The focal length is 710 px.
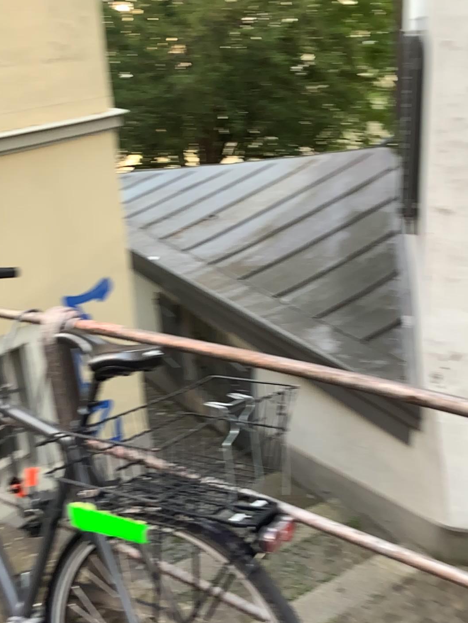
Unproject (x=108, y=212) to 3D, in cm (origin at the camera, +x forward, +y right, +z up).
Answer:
(480, -86, 68)

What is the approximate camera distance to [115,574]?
1718 millimetres

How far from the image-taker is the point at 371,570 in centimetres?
458

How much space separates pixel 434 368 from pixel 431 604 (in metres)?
1.42

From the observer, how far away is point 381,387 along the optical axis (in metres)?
1.23

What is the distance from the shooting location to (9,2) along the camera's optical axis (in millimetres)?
3908

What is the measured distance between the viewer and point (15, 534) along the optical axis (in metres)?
2.37

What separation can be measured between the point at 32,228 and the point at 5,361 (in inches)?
34.2

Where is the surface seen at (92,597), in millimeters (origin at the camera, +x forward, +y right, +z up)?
(1728, -352, -711)

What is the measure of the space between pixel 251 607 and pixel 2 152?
306cm

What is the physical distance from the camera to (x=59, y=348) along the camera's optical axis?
1645mm

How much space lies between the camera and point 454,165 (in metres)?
3.74

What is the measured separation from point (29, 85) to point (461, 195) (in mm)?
2525

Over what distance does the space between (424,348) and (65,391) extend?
2.99 metres

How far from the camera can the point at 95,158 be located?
15.1ft

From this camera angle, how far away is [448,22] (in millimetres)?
3520

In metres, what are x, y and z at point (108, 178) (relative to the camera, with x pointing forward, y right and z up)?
(4.72, -0.84, 0.89)
